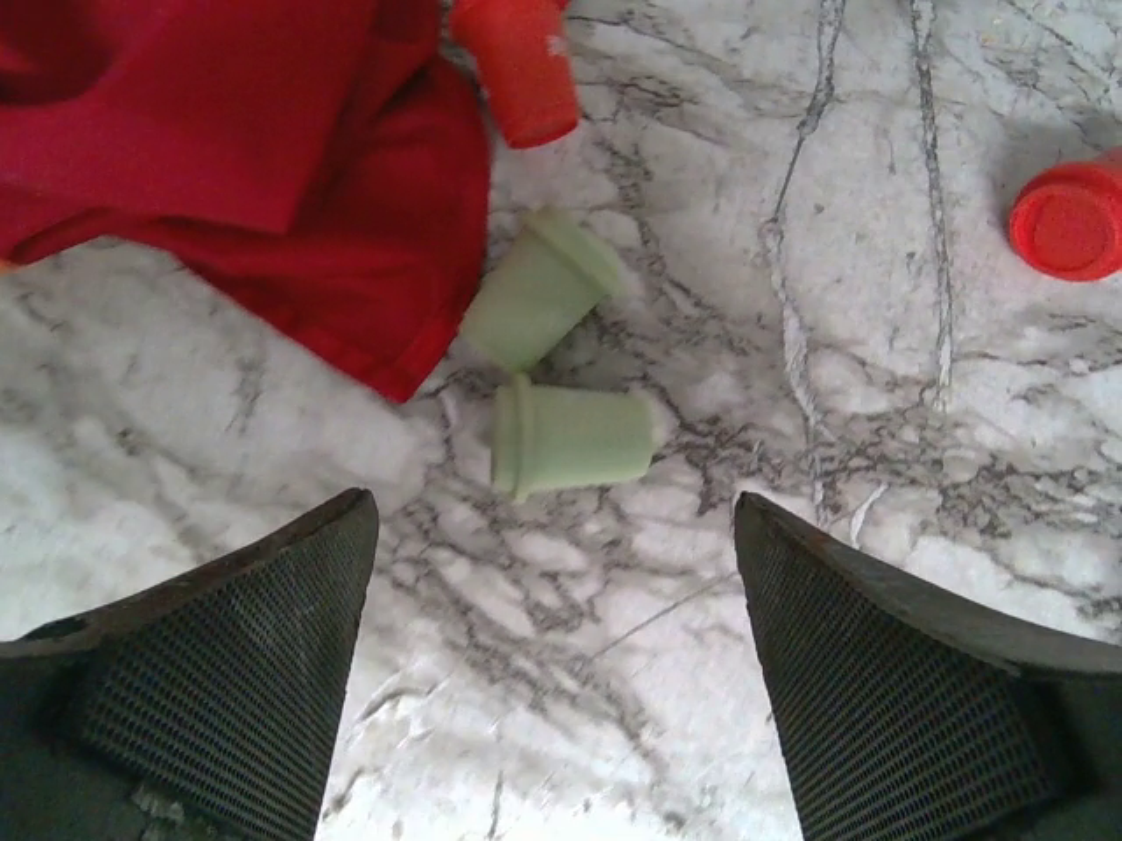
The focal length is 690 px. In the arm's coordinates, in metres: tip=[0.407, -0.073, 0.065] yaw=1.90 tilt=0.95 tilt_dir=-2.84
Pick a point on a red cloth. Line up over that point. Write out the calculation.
Red cloth: pixel (293, 144)
Spot straight below the gripper: (532, 498)
Error right in the picture ≈ -0.057 m
Error up in the picture ≈ 0.086 m
Picture right, in the arm's axes = (cos(yaw), sin(yaw)) = (cos(1.90), sin(1.90)) = (-0.323, 0.946)
Picture up, in the arm's axes = (-sin(yaw), cos(yaw)) = (-0.946, -0.323)
Move = error right × picture right + error up × picture up = -0.057 × (-0.323, 0.946) + 0.086 × (-0.946, -0.323) = (-0.063, -0.082) m
Target = tip + move = (0.407, -0.073) + (-0.063, -0.082) = (0.344, -0.155) m
Length of the move = √((-0.063)² + (-0.082)²) = 0.103 m
Already lined up (within 0.02 m)? 0.103 ≥ 0.02, so no
